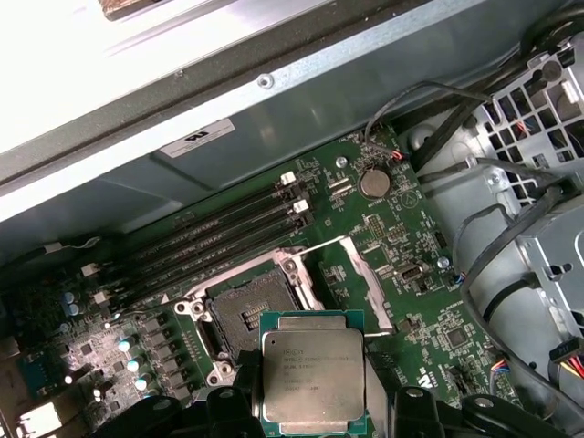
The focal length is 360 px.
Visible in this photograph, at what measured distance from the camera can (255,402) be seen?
0.13 m

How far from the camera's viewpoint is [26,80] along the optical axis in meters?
0.28

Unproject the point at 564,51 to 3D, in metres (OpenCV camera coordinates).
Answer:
(0.138, -0.087, 0.181)

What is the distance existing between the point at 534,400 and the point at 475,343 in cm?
6.8

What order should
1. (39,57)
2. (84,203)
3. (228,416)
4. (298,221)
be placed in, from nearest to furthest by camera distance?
(228,416) → (84,203) → (298,221) → (39,57)

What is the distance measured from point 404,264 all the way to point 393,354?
64 mm

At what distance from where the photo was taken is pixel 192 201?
0.818 feet

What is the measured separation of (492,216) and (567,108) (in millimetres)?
95

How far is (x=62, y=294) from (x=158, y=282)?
2.73 inches

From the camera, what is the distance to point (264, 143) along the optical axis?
0.644 ft

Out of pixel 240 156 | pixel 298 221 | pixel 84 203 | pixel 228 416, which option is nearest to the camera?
pixel 228 416

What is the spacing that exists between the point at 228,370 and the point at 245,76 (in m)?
0.20

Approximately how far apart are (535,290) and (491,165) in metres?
0.10

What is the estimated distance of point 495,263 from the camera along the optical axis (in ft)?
0.86

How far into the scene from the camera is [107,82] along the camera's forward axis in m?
0.27

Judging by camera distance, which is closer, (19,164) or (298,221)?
(19,164)

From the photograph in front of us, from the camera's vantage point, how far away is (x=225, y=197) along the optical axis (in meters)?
0.26

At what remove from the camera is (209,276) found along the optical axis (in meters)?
0.26

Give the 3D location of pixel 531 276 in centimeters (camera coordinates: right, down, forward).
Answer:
(17.5, 3.9, 26.1)

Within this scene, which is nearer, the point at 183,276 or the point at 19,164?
the point at 19,164

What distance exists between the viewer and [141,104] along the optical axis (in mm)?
107

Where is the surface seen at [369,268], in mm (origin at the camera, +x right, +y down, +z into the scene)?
(54, 31, 254)
